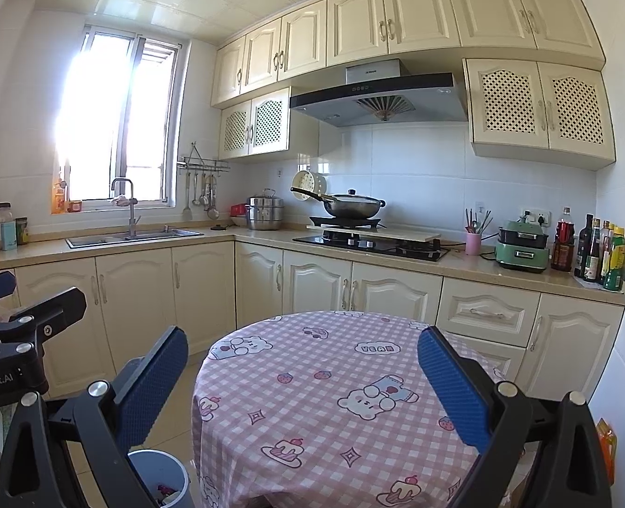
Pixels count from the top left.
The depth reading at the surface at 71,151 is 1.30 m.
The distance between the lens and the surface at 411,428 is 0.33 m.
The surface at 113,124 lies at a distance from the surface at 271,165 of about 1.30 m.
